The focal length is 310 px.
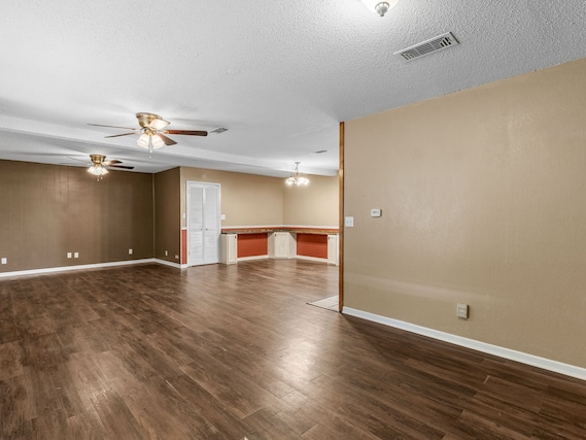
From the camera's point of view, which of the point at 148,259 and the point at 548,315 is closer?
the point at 548,315

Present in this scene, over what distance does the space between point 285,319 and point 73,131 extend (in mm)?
4073

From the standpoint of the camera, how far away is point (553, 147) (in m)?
2.66

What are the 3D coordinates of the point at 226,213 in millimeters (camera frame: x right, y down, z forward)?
(-1840, -171, 8568)

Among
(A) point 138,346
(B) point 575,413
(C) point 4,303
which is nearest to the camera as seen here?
(B) point 575,413

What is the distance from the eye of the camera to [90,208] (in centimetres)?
760

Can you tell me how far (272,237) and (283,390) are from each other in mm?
7193

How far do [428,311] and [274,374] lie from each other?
1.85 metres

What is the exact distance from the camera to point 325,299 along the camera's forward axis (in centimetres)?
482

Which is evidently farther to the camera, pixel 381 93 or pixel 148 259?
pixel 148 259

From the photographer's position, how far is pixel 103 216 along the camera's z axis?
25.6 feet

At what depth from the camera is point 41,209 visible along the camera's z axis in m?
6.90

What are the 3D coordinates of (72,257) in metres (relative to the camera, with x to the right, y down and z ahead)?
(-5.21, 0.88, 7.36)

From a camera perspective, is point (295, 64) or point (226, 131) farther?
point (226, 131)

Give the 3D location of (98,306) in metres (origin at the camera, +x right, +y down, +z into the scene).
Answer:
(-2.78, 1.23, 4.44)

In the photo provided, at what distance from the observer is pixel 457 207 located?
3219 mm

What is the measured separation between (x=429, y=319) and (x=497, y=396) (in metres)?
1.13

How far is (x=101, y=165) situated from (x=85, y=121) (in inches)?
85.2

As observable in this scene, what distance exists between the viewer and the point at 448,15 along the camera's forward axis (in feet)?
6.60

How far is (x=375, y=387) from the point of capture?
2.37m

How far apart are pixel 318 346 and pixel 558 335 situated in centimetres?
207

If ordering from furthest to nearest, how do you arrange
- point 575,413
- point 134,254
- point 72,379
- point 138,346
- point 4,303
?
point 134,254 > point 4,303 > point 138,346 > point 72,379 > point 575,413

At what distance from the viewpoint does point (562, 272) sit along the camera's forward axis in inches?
104
